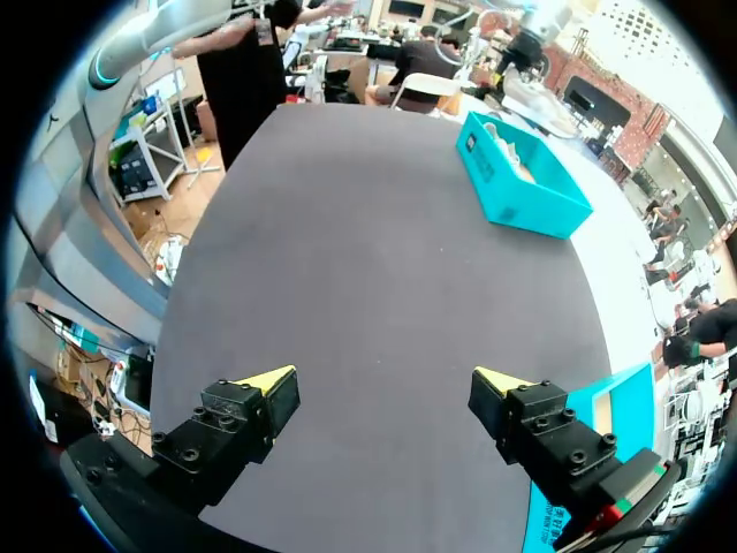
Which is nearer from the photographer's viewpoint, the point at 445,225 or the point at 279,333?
the point at 279,333

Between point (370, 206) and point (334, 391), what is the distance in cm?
35.0

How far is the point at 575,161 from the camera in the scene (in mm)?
3235

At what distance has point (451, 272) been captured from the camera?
0.430m

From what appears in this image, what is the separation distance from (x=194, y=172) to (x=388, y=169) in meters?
2.034

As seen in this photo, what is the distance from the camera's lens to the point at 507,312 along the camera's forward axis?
0.410 metres

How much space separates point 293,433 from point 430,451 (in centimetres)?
19.2

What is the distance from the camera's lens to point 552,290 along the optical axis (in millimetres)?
459

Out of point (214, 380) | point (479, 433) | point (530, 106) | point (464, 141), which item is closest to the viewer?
point (214, 380)

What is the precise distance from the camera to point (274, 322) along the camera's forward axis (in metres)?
0.333

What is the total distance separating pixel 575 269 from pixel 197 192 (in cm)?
226.5

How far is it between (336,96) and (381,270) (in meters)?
2.163

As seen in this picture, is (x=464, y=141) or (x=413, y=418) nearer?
(x=413, y=418)

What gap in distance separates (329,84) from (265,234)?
2.115 meters

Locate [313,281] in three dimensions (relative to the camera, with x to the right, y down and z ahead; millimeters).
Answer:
(-115, -2, 377)

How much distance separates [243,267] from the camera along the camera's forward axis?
0.364 metres

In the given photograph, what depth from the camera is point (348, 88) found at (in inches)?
68.25

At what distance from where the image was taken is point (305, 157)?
0.530 meters

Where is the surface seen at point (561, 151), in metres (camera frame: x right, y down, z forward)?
(3.415, -2.557, 3.263)

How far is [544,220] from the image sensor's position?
499 mm

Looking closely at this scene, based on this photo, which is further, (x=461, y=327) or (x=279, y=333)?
(x=461, y=327)

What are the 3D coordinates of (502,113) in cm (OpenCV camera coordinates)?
(227.1, -329.2, 344.7)

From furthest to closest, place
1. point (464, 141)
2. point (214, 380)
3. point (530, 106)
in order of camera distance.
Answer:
point (464, 141) → point (530, 106) → point (214, 380)
